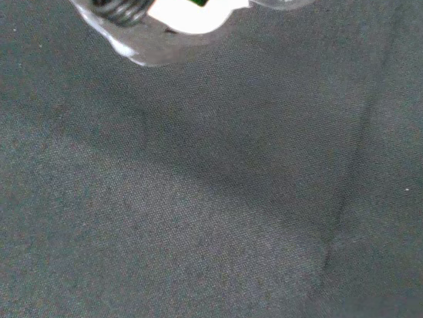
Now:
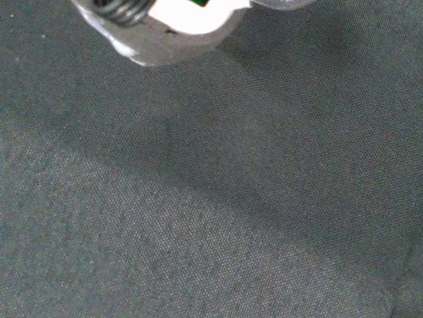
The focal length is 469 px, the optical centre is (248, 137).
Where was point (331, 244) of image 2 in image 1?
[277, 206]
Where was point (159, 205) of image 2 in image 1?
[138, 178]
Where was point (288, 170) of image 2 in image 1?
[242, 149]
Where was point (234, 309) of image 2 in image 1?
[200, 258]
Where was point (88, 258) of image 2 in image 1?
[81, 221]
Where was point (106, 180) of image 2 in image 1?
[95, 159]
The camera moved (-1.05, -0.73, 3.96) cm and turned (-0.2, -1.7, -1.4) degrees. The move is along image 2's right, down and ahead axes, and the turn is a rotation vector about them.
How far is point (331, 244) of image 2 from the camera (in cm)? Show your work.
Match in image 1: (277, 206)
Lens distortion: small
With the camera's turn undone = (277, 206) rotated by (0.2, 1.7, 1.4) degrees = (289, 205)
Shift in x = 289 - 331 = -42 px
Pixels from centre = 289 - 248 = 41 px
Depth = (focal length * move right - pixels from centre * move ahead) / shift = (469 * (-1.05) - 41 * 3.96) / (-42) = (-492.45 - 162.36) / (-42) = -654.81 / (-42) = 15.6 cm
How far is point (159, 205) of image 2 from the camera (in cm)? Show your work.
Match in image 1: (138, 178)
Lens distortion: small
With the camera's turn undone = (138, 178) rotated by (0.2, 1.7, 1.4) degrees = (152, 174)
Shift in y = 174 - 205 = -31 px
Pixels from centre = 174 - 137 = 37 px
Depth = (focal length * move down - pixels from centre * move ahead) / shift = (469 * (-0.73) - 37 * 3.96) / (-31) = (-342.37 - 146.52) / (-31) = -488.89 / (-31) = 15.8 cm
